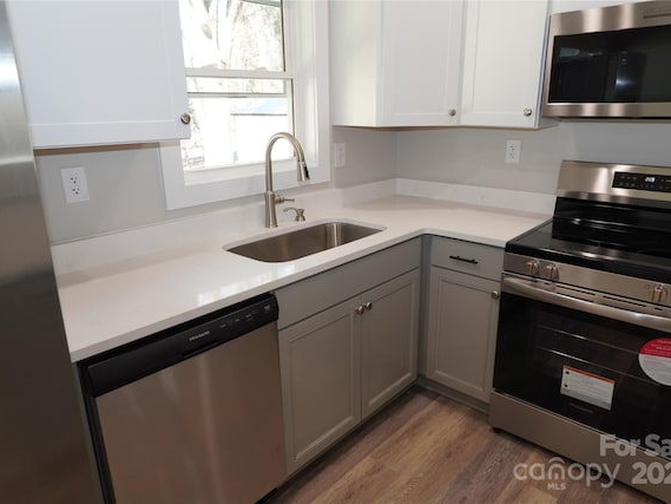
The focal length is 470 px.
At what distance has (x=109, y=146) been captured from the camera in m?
1.63

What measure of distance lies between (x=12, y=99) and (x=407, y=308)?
5.70 ft

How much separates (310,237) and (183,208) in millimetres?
613

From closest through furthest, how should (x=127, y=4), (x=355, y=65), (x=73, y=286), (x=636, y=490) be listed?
(x=127, y=4), (x=73, y=286), (x=636, y=490), (x=355, y=65)

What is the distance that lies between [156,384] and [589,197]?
1861mm

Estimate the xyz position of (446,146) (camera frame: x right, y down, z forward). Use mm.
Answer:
(620, -587, 2643)

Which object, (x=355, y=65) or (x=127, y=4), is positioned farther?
(x=355, y=65)

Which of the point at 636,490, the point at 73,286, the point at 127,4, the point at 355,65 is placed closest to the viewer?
the point at 127,4

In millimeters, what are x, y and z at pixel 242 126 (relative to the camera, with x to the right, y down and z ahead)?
(-423, -568, 2167)

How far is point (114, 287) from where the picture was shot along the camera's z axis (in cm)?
148

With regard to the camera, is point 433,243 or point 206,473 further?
point 433,243

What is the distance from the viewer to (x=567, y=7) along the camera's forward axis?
72.3 inches

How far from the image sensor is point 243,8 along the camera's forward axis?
2049 mm

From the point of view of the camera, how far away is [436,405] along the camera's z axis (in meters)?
2.33

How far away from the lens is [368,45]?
6.90ft

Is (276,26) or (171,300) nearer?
(171,300)

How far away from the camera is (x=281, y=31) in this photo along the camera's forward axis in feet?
7.32

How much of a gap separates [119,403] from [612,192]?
1.99 meters

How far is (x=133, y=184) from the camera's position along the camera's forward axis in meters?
1.73

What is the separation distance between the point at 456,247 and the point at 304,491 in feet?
3.85

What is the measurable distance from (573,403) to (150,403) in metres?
1.55

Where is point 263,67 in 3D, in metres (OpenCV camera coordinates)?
(-0.33, -0.84, 2.18)

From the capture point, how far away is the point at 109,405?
117 cm
